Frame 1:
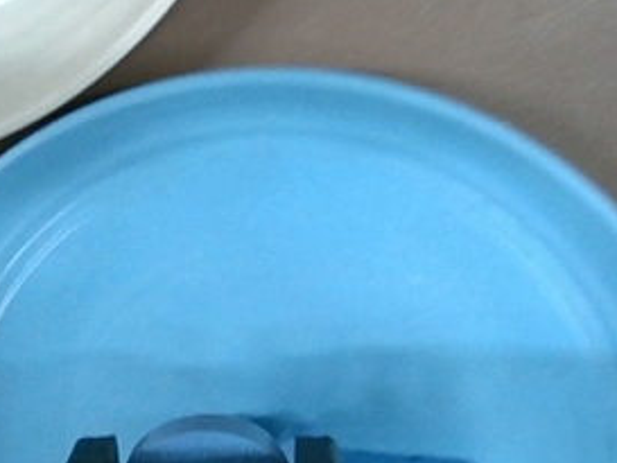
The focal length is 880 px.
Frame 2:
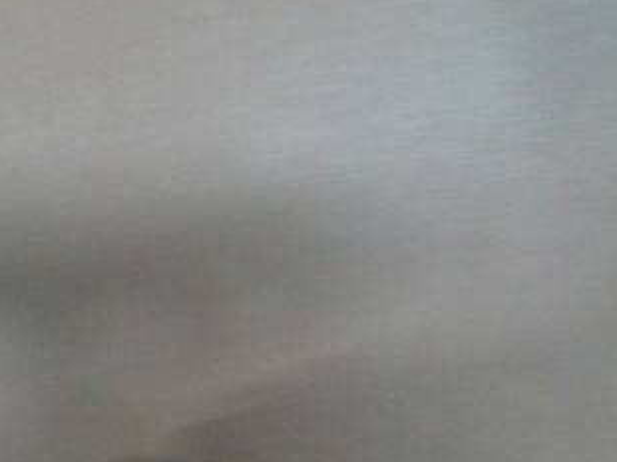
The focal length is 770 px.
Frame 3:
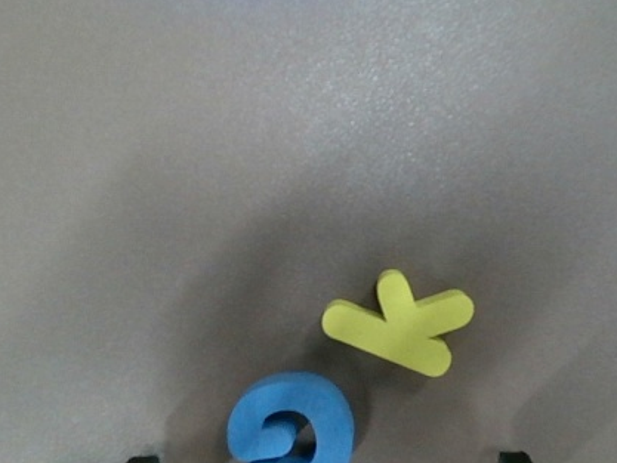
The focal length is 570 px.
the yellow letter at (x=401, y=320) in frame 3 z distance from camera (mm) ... 138
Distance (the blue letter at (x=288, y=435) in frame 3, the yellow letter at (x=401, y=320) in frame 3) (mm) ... 41
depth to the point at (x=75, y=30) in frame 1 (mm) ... 189
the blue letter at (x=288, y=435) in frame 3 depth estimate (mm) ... 143
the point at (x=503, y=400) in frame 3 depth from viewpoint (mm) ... 143
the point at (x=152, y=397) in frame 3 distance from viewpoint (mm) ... 151
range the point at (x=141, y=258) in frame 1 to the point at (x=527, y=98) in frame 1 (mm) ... 97
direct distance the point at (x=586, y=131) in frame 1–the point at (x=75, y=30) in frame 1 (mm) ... 118
